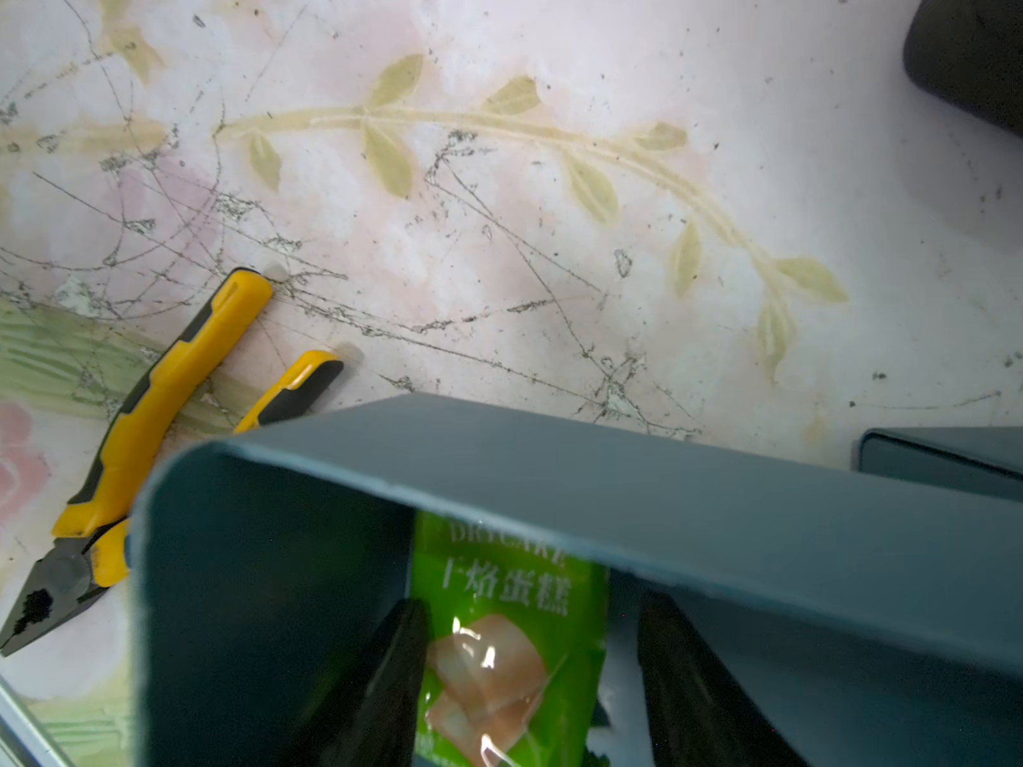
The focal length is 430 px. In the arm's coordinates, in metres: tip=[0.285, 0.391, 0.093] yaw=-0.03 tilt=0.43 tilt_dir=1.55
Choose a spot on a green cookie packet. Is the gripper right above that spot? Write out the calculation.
Green cookie packet: pixel (507, 650)
Where the gripper would land: (532, 622)
Error right in the picture: about -0.005 m
Error up in the picture: about -0.003 m
Picture right, in the arm's axes = (cos(yaw), sin(yaw)) = (cos(-0.03), sin(-0.03)) = (1.000, -0.030)
Picture up, in the arm's axes = (-sin(yaw), cos(yaw)) = (0.030, 1.000)
Move = error right * picture right + error up * picture up = -0.005 * (1.000, -0.030) + (-0.003) * (0.030, 1.000) = (-0.005, -0.003) m
Target = tip + move = (0.285, 0.391) + (-0.005, -0.003) = (0.280, 0.388) m
Length of the move = sqrt((-0.005)^2 + (-0.003)^2) = 0.006 m
Lined up (within 0.02 m)? 0.006 < 0.02, so yes
